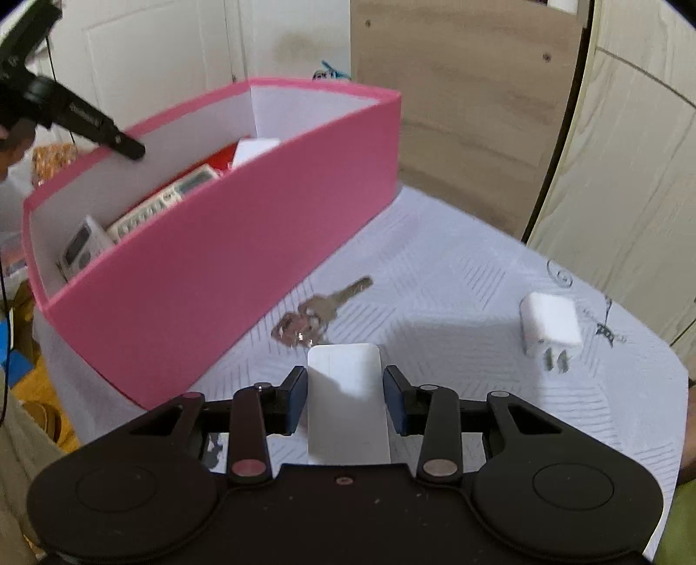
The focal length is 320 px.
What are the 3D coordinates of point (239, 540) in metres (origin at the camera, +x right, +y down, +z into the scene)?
(-0.016, 0.037, 0.038)

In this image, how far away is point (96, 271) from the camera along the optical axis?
0.106 metres

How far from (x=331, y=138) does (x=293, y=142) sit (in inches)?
1.36

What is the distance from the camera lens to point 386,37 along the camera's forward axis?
47.7 centimetres

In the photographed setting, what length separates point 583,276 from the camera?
47.8 centimetres

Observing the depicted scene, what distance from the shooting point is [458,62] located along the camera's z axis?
1.407 feet

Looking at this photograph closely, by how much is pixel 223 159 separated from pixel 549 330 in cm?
35.5

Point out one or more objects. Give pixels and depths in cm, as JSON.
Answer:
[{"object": "bed cover", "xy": [456, 270], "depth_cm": 24.6}, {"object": "white slab", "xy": [346, 391], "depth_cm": 13.0}]

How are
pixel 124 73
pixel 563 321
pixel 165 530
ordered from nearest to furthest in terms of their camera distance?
pixel 165 530
pixel 563 321
pixel 124 73

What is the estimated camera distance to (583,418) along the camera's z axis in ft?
0.527

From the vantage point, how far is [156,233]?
4.84 inches

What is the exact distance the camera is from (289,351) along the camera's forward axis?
20.2cm

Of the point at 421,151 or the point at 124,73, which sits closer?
the point at 421,151

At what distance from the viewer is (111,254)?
109mm

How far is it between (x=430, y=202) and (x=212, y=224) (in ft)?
0.765

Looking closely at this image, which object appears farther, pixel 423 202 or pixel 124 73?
pixel 124 73

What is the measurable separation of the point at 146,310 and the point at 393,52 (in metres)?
0.643

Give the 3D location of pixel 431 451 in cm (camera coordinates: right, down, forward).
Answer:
(1.9, 3.2, 6.3)
